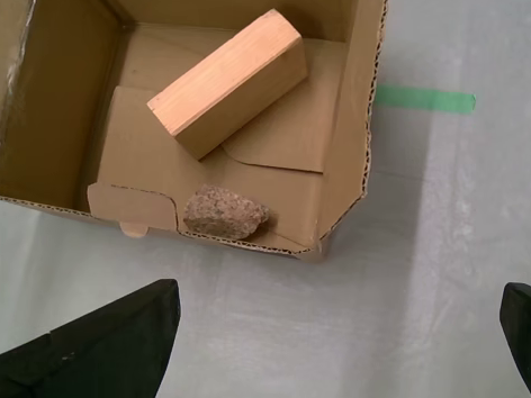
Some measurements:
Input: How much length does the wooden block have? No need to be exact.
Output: That's around 126 mm.
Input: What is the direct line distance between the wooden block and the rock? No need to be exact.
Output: Roughly 100 mm in a straight line.
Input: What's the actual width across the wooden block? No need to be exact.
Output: 63 mm
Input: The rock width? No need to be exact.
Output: Approximately 40 mm.
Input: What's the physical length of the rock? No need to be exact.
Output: I'd guess 70 mm.
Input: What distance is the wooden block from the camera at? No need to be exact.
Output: It's about 331 mm away.
